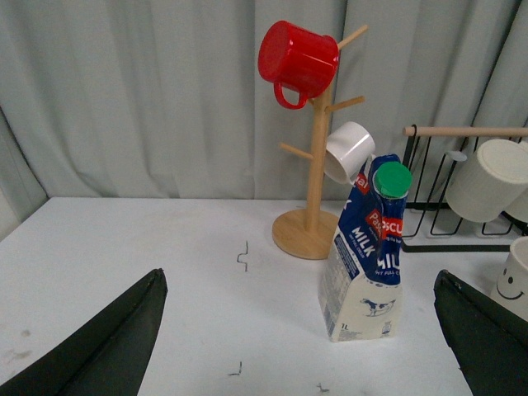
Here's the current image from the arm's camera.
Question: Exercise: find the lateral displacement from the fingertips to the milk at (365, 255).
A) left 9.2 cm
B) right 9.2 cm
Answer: B

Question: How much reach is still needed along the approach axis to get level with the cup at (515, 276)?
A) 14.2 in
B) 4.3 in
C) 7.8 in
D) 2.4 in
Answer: C

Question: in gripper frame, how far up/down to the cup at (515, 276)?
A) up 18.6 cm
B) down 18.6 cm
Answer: B

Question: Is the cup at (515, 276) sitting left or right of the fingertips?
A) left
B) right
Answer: B

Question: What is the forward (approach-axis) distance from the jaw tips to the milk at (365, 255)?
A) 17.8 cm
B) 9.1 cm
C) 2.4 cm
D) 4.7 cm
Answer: A

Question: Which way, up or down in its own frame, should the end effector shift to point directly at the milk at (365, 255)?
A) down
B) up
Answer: A

